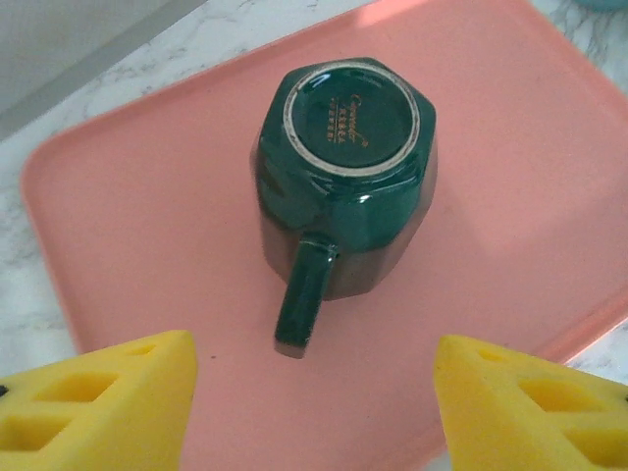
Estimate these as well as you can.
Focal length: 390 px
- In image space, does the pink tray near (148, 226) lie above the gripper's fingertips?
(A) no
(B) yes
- B
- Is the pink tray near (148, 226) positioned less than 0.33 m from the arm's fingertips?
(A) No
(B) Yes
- B
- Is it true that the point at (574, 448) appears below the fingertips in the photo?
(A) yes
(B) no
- A
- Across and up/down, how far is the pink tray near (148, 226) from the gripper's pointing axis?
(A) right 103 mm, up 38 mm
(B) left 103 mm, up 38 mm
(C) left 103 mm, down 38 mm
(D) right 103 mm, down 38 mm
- C
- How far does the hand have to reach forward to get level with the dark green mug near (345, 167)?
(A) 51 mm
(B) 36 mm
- A
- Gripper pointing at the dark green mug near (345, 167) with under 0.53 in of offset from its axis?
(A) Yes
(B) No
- B
